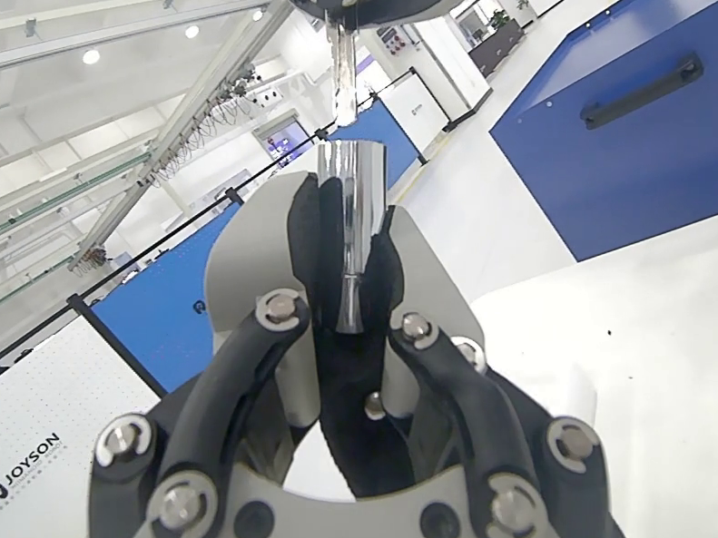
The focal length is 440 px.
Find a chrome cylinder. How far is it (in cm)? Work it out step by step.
Pixel: (356, 165)
Opposite edges: (351, 140), (355, 333)
Size in the image = √((355 − 351)² + (333 − 140)²) = 193 px
Real size ≈ 5.1 cm
Distance = focal length × real size ÷ size in the image = 440 × 5.1 ÷ 193 = 11.6 cm
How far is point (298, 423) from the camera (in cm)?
9.3
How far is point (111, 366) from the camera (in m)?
2.662
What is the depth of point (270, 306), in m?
0.088
